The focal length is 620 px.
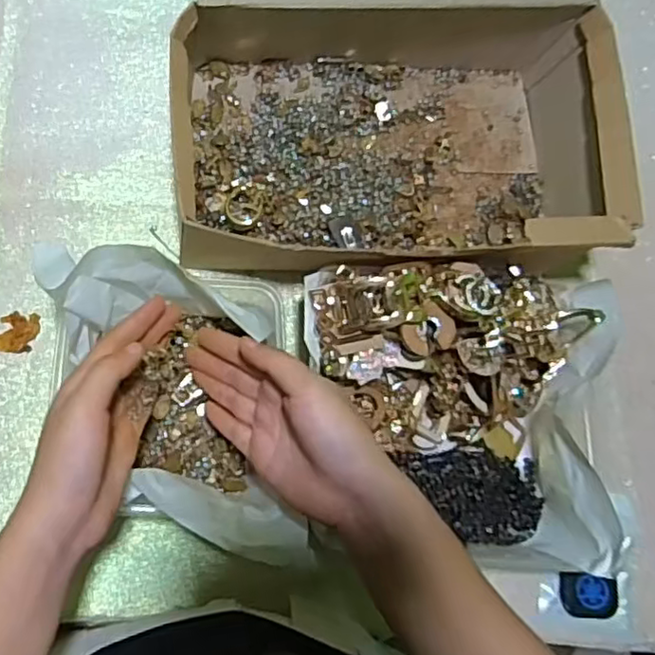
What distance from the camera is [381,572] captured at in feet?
1.20

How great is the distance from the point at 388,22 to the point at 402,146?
11.1 cm

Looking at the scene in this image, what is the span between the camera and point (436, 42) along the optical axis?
0.59m

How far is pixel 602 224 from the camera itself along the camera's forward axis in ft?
1.62

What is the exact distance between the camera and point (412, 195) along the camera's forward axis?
56.6 cm

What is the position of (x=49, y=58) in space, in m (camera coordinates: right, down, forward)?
(-0.261, -0.256, 0.522)

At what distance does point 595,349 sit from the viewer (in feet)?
1.64

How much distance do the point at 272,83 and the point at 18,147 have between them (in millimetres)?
242

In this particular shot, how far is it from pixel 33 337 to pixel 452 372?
328 millimetres

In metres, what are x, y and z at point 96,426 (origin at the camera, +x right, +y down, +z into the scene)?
(-0.121, 0.050, 0.313)

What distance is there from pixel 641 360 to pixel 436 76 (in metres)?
0.30

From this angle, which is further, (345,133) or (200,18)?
(345,133)

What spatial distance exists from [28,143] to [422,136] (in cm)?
35.8

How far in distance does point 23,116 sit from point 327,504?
42.0cm

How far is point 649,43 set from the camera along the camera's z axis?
65.8cm

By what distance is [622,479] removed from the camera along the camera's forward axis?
0.57 metres

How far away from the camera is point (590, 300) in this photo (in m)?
0.50

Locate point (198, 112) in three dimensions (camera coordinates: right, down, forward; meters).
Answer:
(-0.118, -0.197, 0.538)

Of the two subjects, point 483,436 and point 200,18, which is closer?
point 200,18

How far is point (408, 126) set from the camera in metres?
0.58
